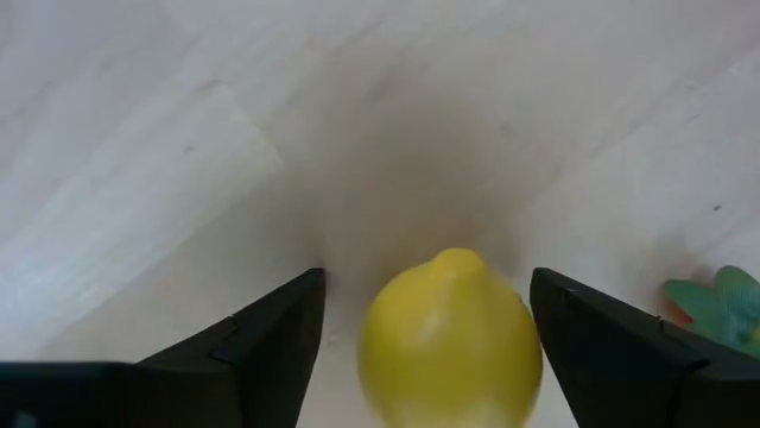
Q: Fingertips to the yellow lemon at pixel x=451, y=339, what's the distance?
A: Looks like 23 mm.
